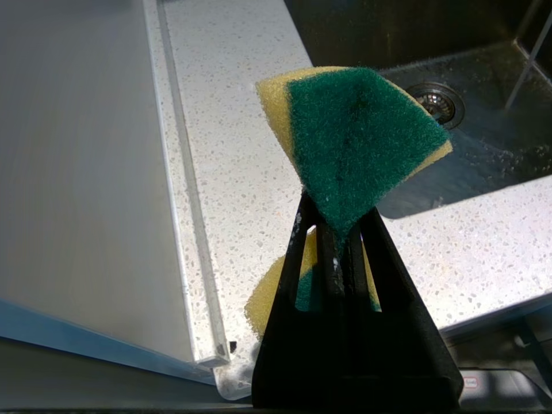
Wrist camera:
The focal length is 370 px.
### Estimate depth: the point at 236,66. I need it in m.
0.461 metres

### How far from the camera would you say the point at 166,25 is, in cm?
50.5 centimetres

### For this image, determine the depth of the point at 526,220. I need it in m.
0.315 metres

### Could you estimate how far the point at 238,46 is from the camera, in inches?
18.8 inches

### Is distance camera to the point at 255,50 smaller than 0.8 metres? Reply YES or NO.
YES

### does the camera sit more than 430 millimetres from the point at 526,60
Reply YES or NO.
YES

